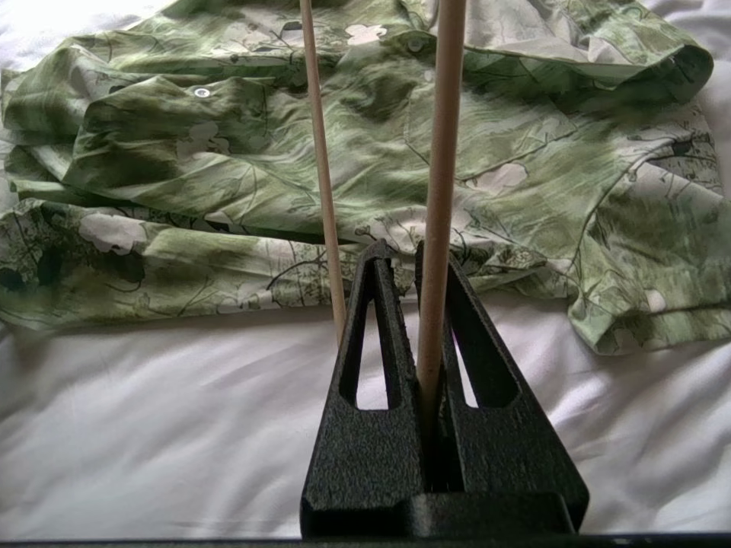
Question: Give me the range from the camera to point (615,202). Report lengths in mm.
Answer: ~331mm

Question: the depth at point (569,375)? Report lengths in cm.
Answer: ~30.1cm

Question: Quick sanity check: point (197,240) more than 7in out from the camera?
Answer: Yep

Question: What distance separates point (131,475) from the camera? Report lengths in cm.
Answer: ~30.5cm

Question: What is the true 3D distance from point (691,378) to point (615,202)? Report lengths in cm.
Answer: ~12.2cm

